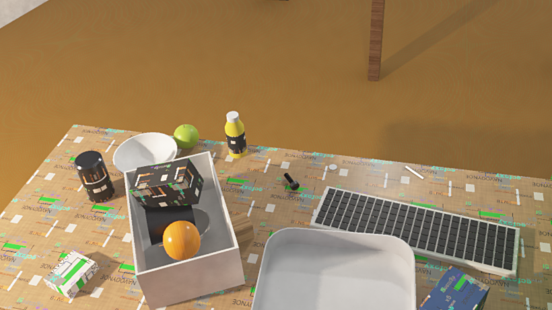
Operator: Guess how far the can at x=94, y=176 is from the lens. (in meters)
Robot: 1.28 metres
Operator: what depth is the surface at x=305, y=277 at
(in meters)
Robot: 1.13 metres
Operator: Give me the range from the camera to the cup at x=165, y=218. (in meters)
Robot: 1.12 metres
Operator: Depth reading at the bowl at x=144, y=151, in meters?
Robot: 1.45 metres
